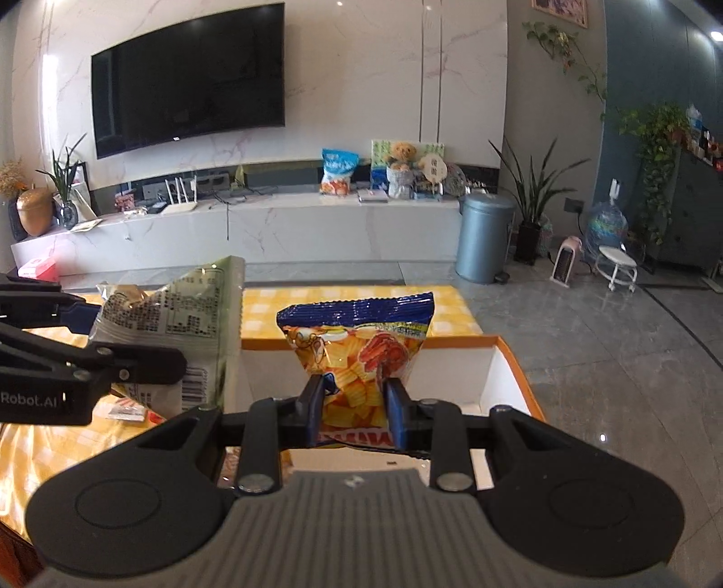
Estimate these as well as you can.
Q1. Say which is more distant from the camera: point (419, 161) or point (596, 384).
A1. point (419, 161)

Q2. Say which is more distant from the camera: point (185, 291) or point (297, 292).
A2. point (297, 292)

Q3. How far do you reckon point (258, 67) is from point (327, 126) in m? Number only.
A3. 0.49

